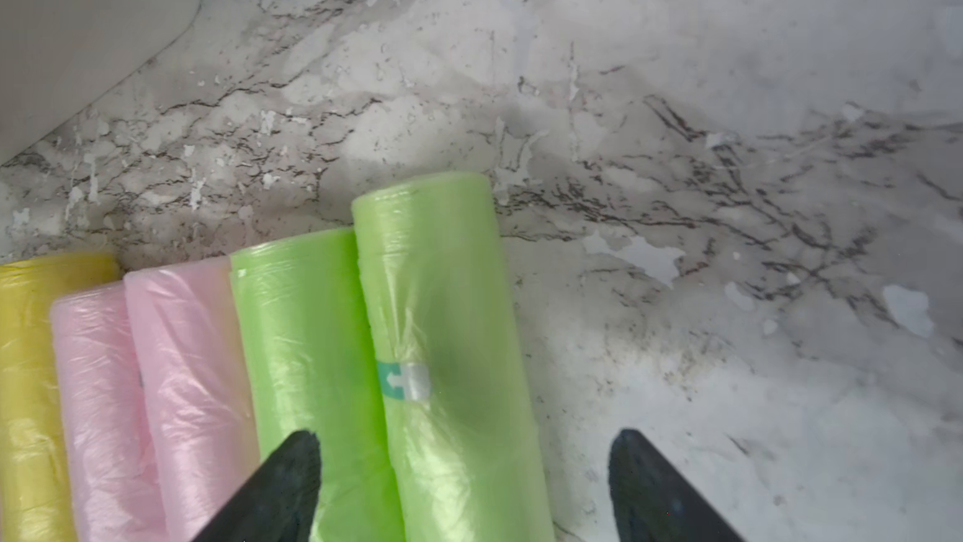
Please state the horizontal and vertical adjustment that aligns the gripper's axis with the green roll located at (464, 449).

right: 3 millimeters; down: 22 millimeters

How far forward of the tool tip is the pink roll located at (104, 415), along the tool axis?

approx. 50 millimeters

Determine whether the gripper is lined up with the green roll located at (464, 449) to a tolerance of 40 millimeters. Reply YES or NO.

YES

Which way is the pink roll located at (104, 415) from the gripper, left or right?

left

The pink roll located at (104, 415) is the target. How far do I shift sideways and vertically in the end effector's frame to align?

left: 137 millimeters; down: 48 millimeters

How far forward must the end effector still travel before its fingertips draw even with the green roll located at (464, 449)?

approx. 19 millimeters

